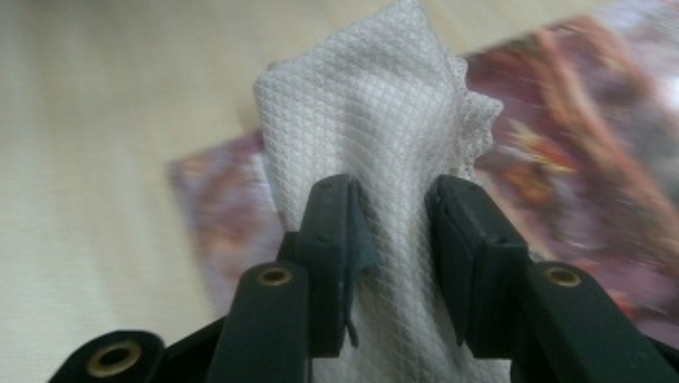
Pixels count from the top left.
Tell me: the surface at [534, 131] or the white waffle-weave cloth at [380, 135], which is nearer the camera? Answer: the white waffle-weave cloth at [380, 135]
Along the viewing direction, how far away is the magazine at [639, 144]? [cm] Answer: 13.0 centimeters
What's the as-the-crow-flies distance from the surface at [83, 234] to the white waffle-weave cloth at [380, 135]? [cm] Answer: 9.1 centimeters
